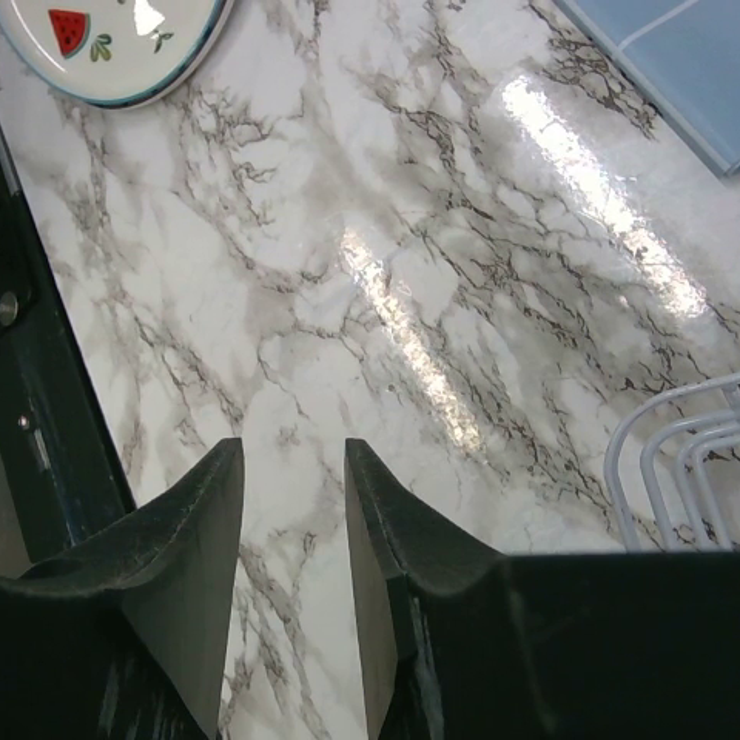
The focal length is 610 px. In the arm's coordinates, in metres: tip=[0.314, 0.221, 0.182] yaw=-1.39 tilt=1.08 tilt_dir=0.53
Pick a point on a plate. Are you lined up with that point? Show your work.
Plate: at (108, 53)
Where the gripper would land if lowered vertically: (494, 443)
Error right in the picture: about -0.265 m
Error up in the picture: about 0.288 m
Picture right, in the arm's axes = (cos(yaw), sin(yaw)) = (cos(-1.39), sin(-1.39)) = (0.180, -0.984)
Picture up, in the arm's axes = (-sin(yaw), cos(yaw)) = (0.984, 0.180)
Move = error right * picture right + error up * picture up = -0.265 * (0.180, -0.984) + 0.288 * (0.984, 0.180) = (0.236, 0.313) m
Goal = tip + move = (0.314, 0.221) + (0.236, 0.313) = (0.550, 0.534) m
Distance to move = sqrt(0.236^2 + 0.313^2) = 0.392 m
Lined up (within 0.02 m)? 0.392 >= 0.02, so no
